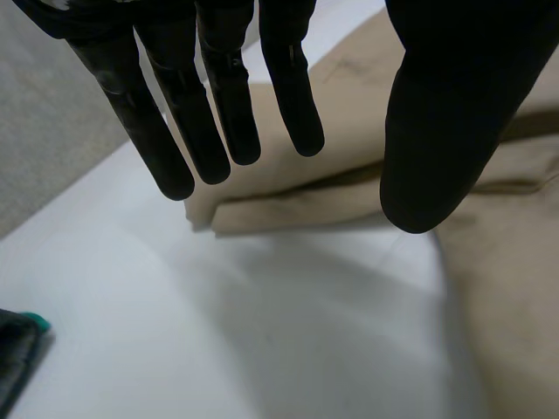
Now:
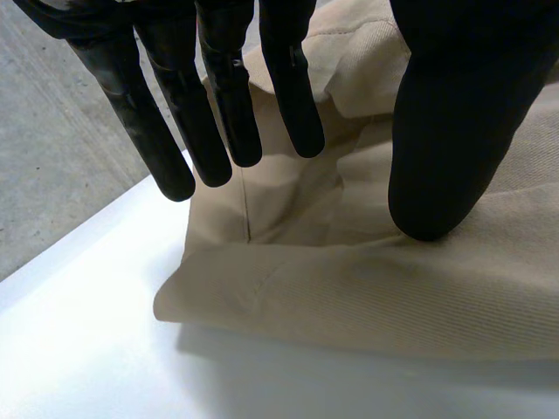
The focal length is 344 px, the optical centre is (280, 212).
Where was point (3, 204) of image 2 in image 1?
[55, 134]
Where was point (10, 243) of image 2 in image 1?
[63, 165]
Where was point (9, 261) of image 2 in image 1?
[63, 179]
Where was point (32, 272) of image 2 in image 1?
[86, 188]
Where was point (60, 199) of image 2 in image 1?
[97, 130]
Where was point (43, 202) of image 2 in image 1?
[84, 133]
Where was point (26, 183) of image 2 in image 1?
[71, 117]
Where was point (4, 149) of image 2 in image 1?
[52, 88]
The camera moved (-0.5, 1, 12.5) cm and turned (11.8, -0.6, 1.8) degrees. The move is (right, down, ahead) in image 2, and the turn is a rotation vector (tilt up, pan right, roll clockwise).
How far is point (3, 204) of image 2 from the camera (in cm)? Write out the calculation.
Match in image 1: (55, 134)
Lens distortion: small
Corrected for the turn = (55, 134) rotated by (-11.8, 0.6, -1.8) degrees = (64, 213)
Shift in x = 64 - 3 = 61 px
Pixels from centre = 64 - 280 = -216 px
Depth = (focal length * move right - pixels from centre * move ahead) / shift = (344 * (-0.5) - (-216) * 12.5) / 61 = (-172 - (-2700)) / 61 = 2528 / 61 = 41.4 cm
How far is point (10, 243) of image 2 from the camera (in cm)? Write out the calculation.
Match in image 1: (63, 165)
Lens distortion: small
Corrected for the turn = (63, 165) rotated by (-11.8, 0.6, -1.8) degrees = (69, 243)
Shift in x = 69 - 10 = 59 px
Pixels from centre = 69 - 280 = -211 px
Depth = (focal length * move right - pixels from centre * move ahead) / shift = (344 * (-0.5) - (-211) * 12.5) / 59 = (-172 - (-2637.5)) / 59 = 2465.5 / 59 = 41.8 cm
